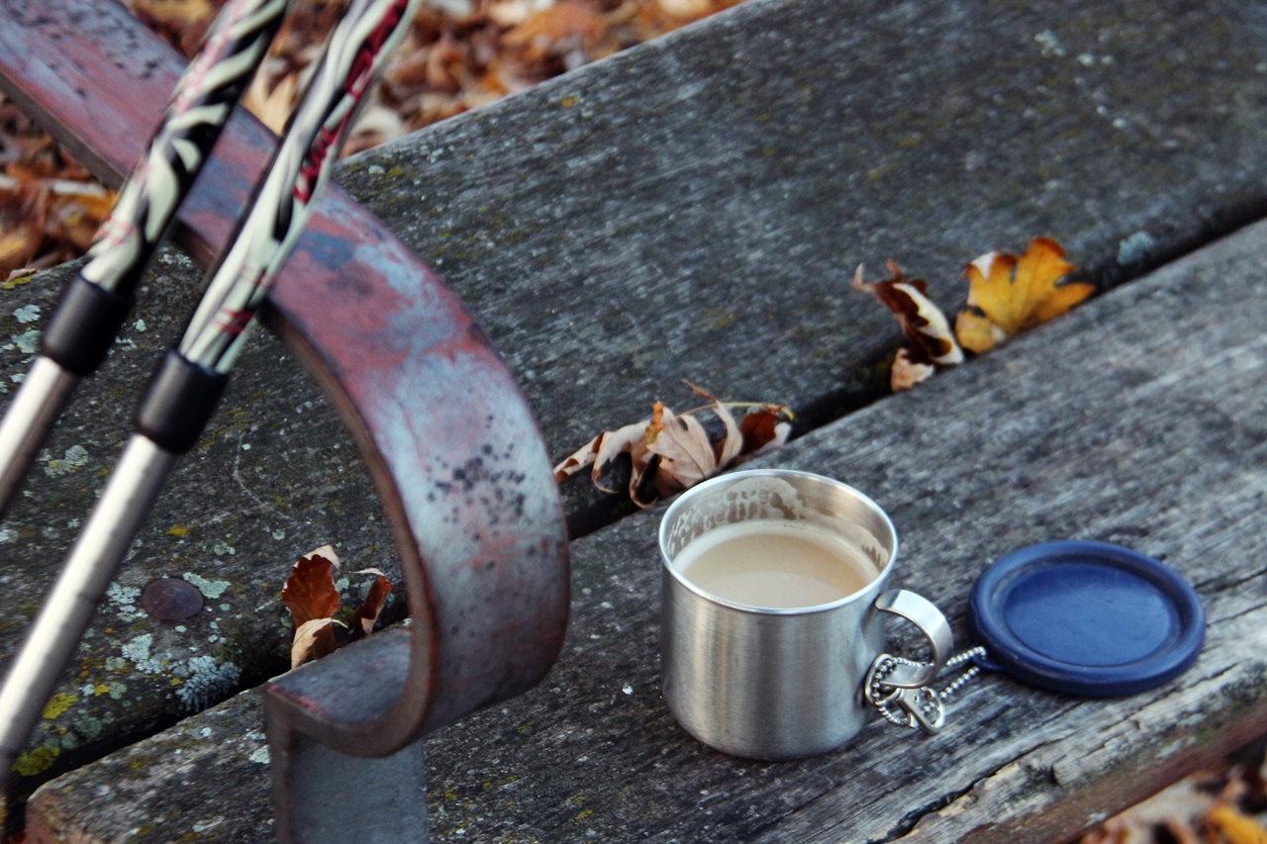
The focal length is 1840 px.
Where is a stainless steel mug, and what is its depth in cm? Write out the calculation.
Pixel: (782, 646)
Opposite edges: (769, 472), (792, 758)
Size in pixels = √((792 − 769)² + (758 − 472)²) = 287 px
Actual size ≈ 9.8 cm
Distance from the camera = focal length × actual size ÷ size in pixels = 1840 × 9.8 ÷ 287 = 62.8 cm
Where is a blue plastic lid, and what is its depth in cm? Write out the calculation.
Pixel: (1087, 619)
Opposite edges: (971, 608), (1204, 632)
Size in pixels = √((1204 − 971)² + (632 − 608)²) = 234 px
Actual size ≈ 8.7 cm
Distance from the camera = focal length × actual size ÷ size in pixels = 1840 × 8.7 ÷ 234 = 68.4 cm
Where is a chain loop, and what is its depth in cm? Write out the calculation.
Pixel: (915, 699)
Opposite edges: (868, 700), (980, 672)
Size in pixels = √((980 − 868)² + (700 − 672)²) = 115 px
Actual size ≈ 4.0 cm
Distance from the camera = focal length × actual size ÷ size in pixels = 1840 × 4.0 ÷ 115 = 64.0 cm
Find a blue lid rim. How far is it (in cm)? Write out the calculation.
Pixel: (1086, 675)
Opposite edges: (969, 610), (1203, 634)
Size in pixels = √((1203 − 969)² + (634 − 610)²) = 235 px
Actual size ≈ 8.5 cm
Distance from the camera = focal length × actual size ÷ size in pixels = 1840 × 8.5 ÷ 235 = 66.6 cm
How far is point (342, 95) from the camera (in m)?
0.454
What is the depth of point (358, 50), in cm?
45.2
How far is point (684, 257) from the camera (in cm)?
86.6
